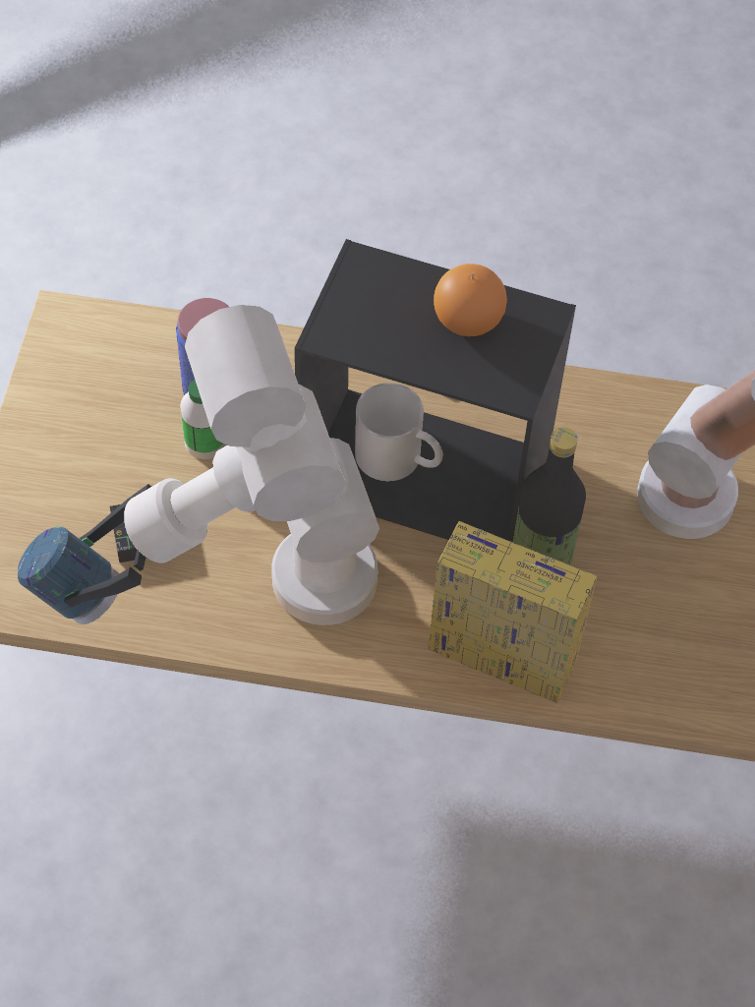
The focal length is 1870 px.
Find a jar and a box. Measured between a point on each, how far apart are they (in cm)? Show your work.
Jar: at (65, 573), depth ≈ 210.3 cm
Box: at (509, 611), depth ≈ 212.7 cm
Gap in the image plane ≈ 50.4 cm
Depth gap = 212.7 - 210.3 = 2.4 cm
Total distance = √(gap in the image plane² + depth gap²) = √(50.4² + 2.4²) = 50.5 cm
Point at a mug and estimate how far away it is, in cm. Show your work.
Position in the image: (391, 433)
Edges: (374, 385), (406, 475)
Apparent size = √((406 - 374)² + (475 - 385)²) = 96 px
Actual size ≈ 12.4 cm
Depth = focal length × actual size / apparent size = 1870 × 12.4 / 96 = 241.5 cm
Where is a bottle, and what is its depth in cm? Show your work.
Position in the image: (552, 502)
Edges: (522, 486), (585, 500)
Apparent size = √((585 - 522)² + (500 - 486)²) = 65 px
Actual size ≈ 7.6 cm
Depth = focal length × actual size / apparent size = 1870 × 7.6 / 65 = 218.6 cm
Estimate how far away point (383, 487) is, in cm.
240.8
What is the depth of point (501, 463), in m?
2.43
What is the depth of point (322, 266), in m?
3.49
